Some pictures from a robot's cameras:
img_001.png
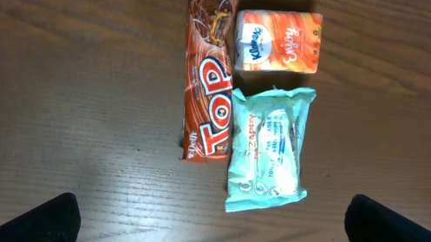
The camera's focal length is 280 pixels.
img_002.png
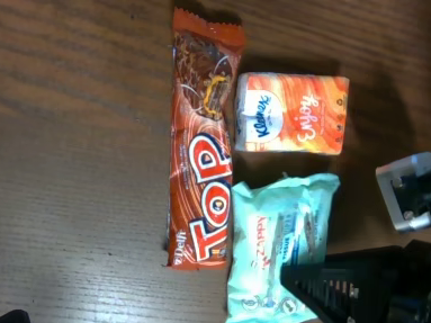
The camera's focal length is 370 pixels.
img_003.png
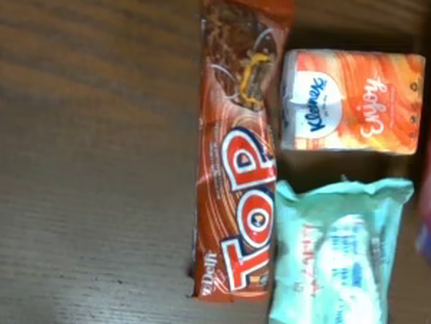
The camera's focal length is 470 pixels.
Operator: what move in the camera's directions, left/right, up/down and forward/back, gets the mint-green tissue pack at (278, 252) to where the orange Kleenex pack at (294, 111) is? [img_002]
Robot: 0.7 cm to the right, 9.6 cm up, 1.7 cm back
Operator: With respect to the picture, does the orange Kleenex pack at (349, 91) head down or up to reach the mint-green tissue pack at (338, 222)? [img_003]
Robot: down
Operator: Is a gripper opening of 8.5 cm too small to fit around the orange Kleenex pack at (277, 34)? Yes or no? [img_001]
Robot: no
